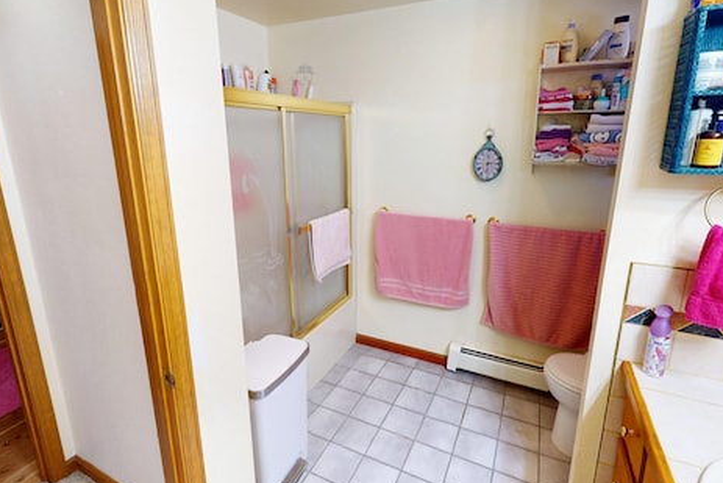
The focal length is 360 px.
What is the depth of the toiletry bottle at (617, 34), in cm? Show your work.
Endpoints: (623, 15), (616, 59)
Real span ≈ 20.7 cm
Apparent span = √((623 − 616)² + (59 − 15)²) = 45 px
Distance from the camera = focal length × real span / apparent span = 360 × 20.7 / 45 = 165.6 cm
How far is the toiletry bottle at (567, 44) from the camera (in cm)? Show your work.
Endpoints: (569, 21), (569, 63)
Real span ≈ 20.8 cm
Apparent span = 63 − 21 = 42 px
Distance from the camera = focal length × real span / apparent span = 360 × 20.8 / 42 = 178.3 cm
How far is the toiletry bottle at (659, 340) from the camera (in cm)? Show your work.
Endpoints: (665, 305), (653, 376)
Real span ≈ 22.5 cm
Apparent span = √((665 − 653)² + (376 − 305)²) = 72 px
Distance from the camera = focal length × real span / apparent span = 360 × 22.5 / 72 = 112.5 cm
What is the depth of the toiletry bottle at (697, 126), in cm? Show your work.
Endpoints: (704, 98), (688, 166)
Real span ≈ 18.4 cm
Apparent span = √((704 − 688)² + (166 − 98)²) = 70 px
Distance from the camera = focal length × real span / apparent span = 360 × 18.4 / 70 = 94.6 cm
